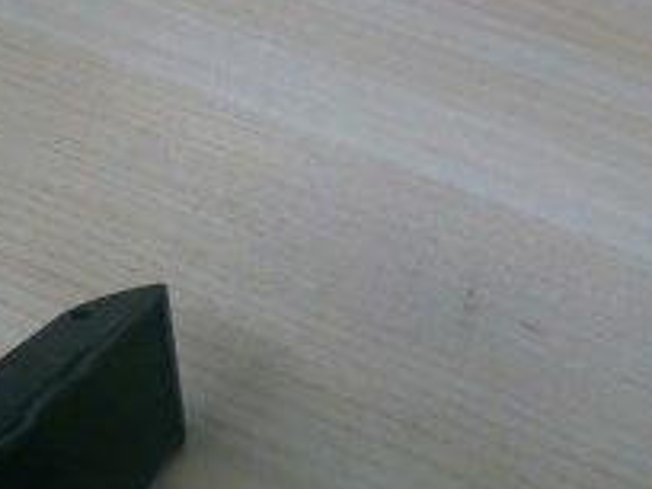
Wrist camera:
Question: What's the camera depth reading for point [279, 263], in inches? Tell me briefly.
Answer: Along the camera's viewing axis, point [279, 263] is 4.5 inches out.

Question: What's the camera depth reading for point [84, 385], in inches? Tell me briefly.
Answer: Along the camera's viewing axis, point [84, 385] is 2.7 inches out.

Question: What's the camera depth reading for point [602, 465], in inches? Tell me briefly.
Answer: Along the camera's viewing axis, point [602, 465] is 3.6 inches out.

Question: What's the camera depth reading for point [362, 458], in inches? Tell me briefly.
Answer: Along the camera's viewing axis, point [362, 458] is 3.8 inches out.

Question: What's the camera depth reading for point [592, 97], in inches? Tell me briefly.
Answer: Along the camera's viewing axis, point [592, 97] is 4.7 inches out.

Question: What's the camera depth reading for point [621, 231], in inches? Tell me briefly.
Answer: Along the camera's viewing axis, point [621, 231] is 4.2 inches out.

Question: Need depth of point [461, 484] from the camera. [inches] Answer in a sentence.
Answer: The distance between the camera and point [461, 484] comes out to 3.7 inches.

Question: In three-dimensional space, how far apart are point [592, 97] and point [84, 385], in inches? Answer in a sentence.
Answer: Point [84, 385] lies at a distance from point [592, 97] of about 3.8 inches.

